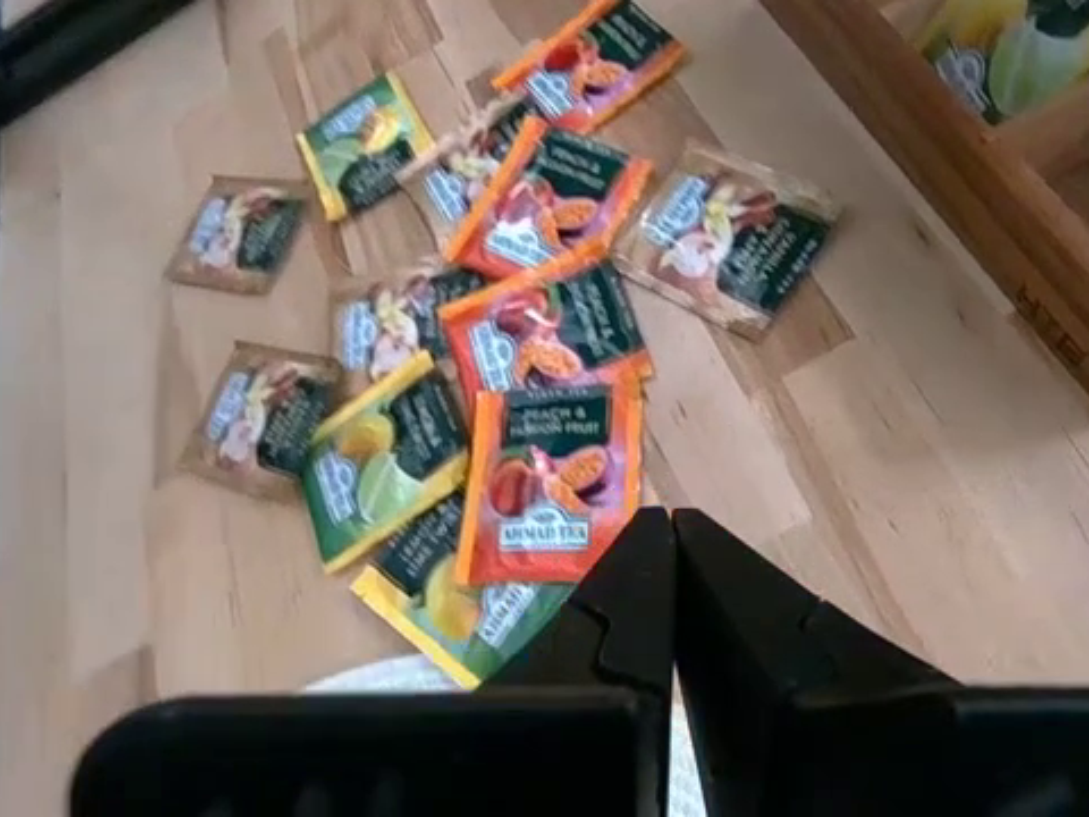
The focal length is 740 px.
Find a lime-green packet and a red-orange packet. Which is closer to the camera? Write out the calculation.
Lime-green packet: at (386, 461), depth ≈ 29.5 cm
Red-orange packet: at (554, 495), depth ≈ 26.5 cm
Comparison: 26.5 < 29.5
Closer: red-orange packet
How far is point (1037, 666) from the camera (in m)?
0.20
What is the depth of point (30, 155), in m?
0.49
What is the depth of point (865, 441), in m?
0.24
